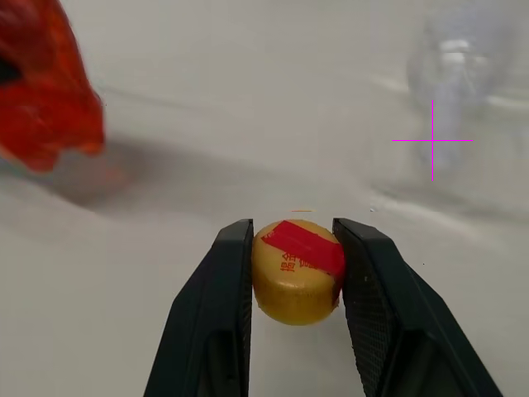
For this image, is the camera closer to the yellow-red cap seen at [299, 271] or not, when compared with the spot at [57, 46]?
Yes
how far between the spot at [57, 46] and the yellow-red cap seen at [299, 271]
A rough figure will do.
167 mm
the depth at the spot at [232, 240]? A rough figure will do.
81 mm
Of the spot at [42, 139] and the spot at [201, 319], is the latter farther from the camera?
No
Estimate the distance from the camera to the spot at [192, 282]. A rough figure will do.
69 mm
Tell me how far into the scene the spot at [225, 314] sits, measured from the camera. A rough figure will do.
62 mm
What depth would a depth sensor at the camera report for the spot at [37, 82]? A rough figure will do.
166 mm
